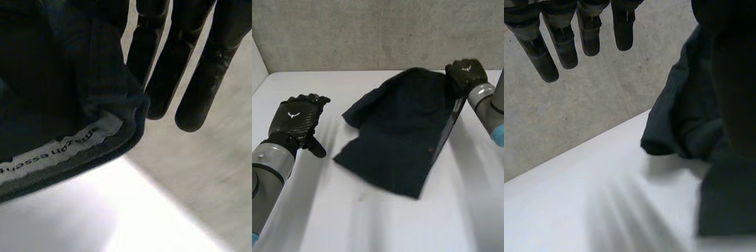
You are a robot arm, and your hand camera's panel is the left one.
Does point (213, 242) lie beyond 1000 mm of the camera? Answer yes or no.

no

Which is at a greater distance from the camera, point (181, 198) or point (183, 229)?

point (181, 198)

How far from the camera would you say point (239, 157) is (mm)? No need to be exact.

483 mm

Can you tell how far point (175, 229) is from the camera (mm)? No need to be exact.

388 mm

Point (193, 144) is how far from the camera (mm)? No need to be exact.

508 mm

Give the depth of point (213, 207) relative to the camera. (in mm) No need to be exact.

507 mm

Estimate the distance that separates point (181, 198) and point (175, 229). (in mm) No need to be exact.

138 mm

